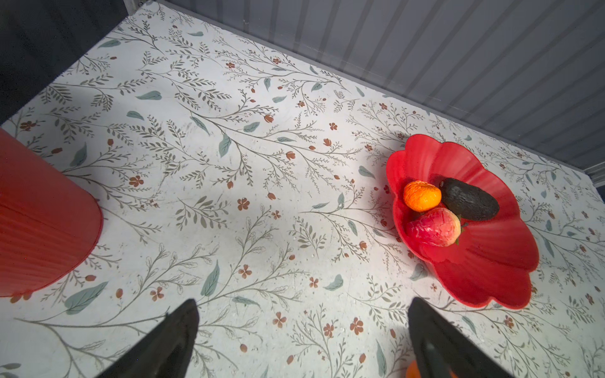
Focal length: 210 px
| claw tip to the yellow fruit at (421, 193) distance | 0.28 metres |
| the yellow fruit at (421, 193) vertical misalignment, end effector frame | down 0.06 metres |
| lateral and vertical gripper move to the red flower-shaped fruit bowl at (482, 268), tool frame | right 0.27 metres; down 0.16 metres |
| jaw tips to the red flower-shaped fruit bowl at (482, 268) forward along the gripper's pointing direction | 0.17 metres |
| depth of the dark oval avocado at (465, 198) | 0.33 metres |
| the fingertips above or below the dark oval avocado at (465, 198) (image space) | below |
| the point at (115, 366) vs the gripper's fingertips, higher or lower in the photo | lower |
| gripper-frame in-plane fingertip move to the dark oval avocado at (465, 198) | right 0.26 metres; down 0.08 metres |
